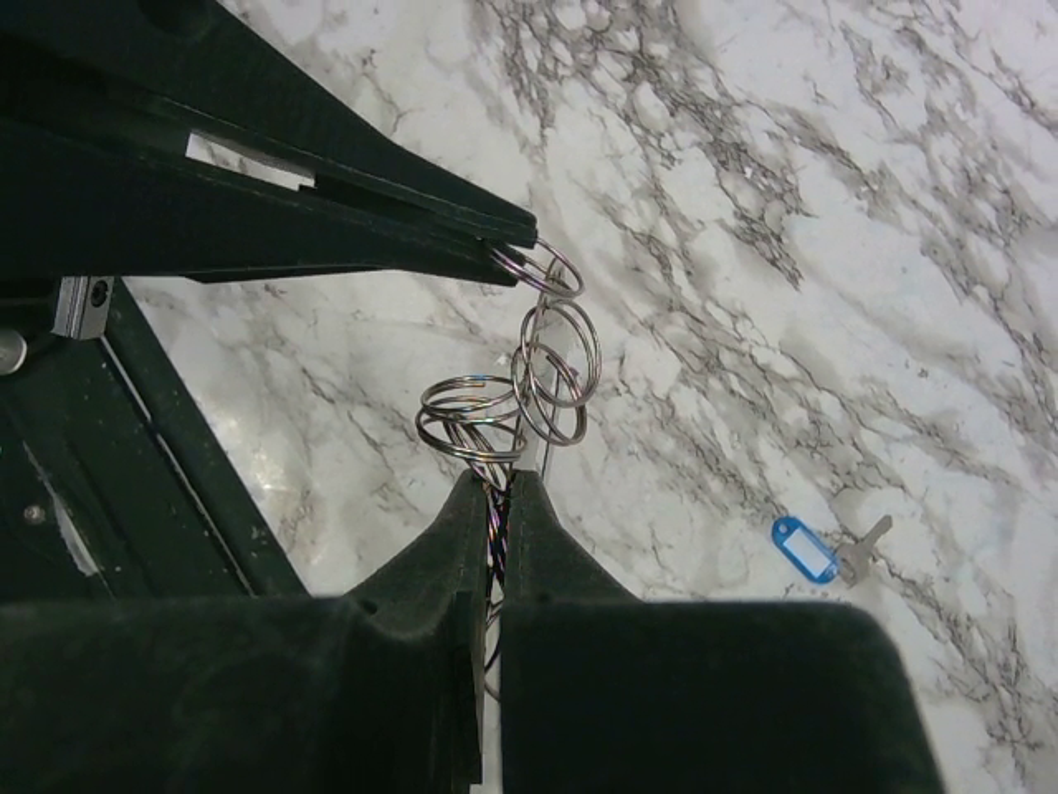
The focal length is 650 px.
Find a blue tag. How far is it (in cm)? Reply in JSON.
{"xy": [810, 554], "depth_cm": 41.1}
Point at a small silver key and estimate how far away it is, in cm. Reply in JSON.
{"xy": [853, 554], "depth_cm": 41.6}
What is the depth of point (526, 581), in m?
0.083
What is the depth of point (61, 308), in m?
0.134
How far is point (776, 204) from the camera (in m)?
0.456
